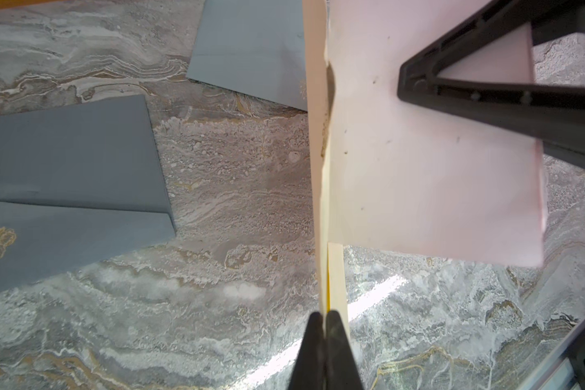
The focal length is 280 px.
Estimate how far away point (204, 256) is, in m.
0.220
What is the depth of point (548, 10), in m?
0.088
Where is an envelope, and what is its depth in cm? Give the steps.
Pixel: (51, 193)
Edges: (20, 113), (56, 273)
Span in the image = √((56 - 20)² + (273 - 113)²) = 164 px
True span ≈ 10.8 cm
Depth = focal length × true span / span in the image = 280 × 10.8 / 164 = 18.4 cm
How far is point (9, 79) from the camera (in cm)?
19.5
